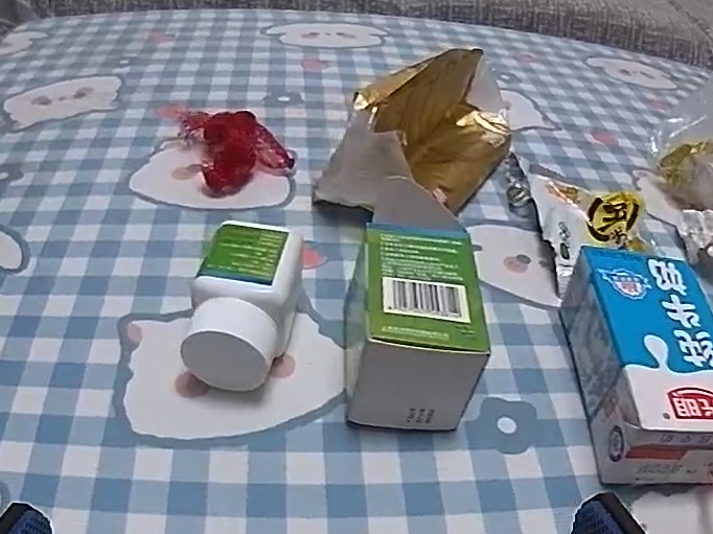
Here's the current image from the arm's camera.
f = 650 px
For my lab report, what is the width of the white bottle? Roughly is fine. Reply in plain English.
Somewhere near 4 cm.
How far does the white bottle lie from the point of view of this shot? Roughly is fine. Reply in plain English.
Roughly 26 cm.
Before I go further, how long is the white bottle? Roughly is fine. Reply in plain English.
7 cm end to end.
